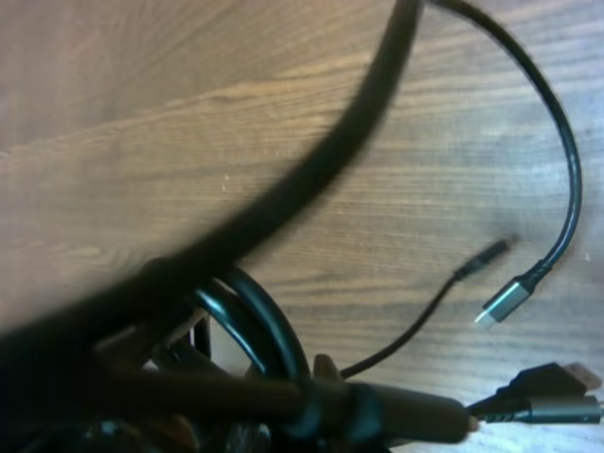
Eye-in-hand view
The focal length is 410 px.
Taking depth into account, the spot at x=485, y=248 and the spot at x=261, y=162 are 0.197m apart.
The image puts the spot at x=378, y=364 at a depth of 0.295m.
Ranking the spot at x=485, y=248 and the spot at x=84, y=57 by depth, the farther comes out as the spot at x=84, y=57.
